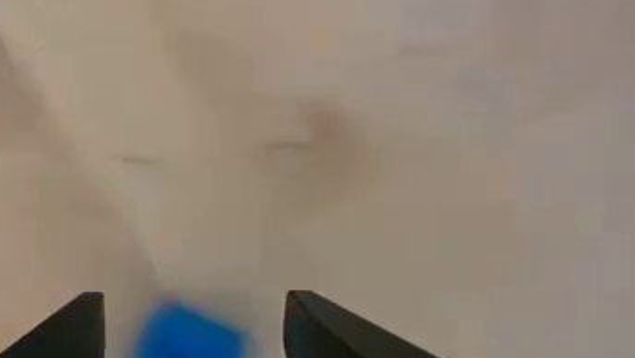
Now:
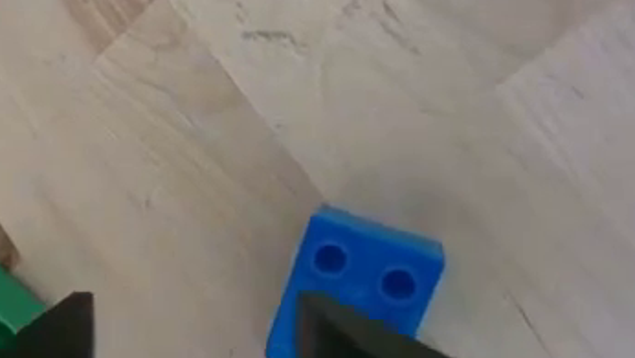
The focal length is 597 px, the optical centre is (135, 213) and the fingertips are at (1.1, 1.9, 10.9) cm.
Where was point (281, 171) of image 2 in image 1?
[136, 265]
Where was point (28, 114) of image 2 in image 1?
out of view
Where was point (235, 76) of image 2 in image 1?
[108, 187]
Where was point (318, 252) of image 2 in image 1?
[162, 332]
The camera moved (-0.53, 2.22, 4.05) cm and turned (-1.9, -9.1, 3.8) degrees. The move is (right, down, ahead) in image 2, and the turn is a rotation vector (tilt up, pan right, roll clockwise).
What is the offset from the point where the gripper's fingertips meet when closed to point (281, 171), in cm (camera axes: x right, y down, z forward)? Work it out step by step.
In image 1: (136, 265)
Lens distortion: small
Corrected for the turn = (136, 265) rotated by (1.9, 9.1, -3.8) degrees = (234, 242)
Parallax in y = 242 - 171 = 71 px
Pixels from centre = 242 - 213 = 29 px
Depth = (focal length * move down - pixels from centre * move ahead) / parallax = (597 * 2.22 - 29 * 4.05) / 71 = (1325.34 - 117.45) / 71 = 1207.89 / 71 = 17.0 cm
Right of the camera = (x - centre x) * depth / focal length = (281 - 135) * 17.0 / 597 = 4.2 cm
Down from the camera = (y - centre y) * depth / focal length = (171 - 213) * 17.0 / 597 = -1.2 cm
Offset = (right, down, depth) - fingertips = (4.2, -1.2, 17.0) - (1.1, 1.9, 10.9) = (3.1, -3.1, 6.1) cm
Would closing now pinch that exact spot? no
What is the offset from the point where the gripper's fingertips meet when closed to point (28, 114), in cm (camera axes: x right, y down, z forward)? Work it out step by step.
In image 1: out of view, so can't triangulate
Depth by eye: about 19.6 cm
Right of the camera = (x - centre x) * depth / focal length = (28 - 135) * 19.6 / 597 = -3.5 cm
Down from the camera = (y - centre y) * depth / focal length = (114 - 213) * 19.6 / 597 = -3.3 cm
Offset = (right, down, depth) - fingertips = (-3.5, -3.3, 19.6) - (1.1, 1.9, 10.9) = (-4.6, -5.2, 8.7) cm
Would closing now pinch that exact spot? no
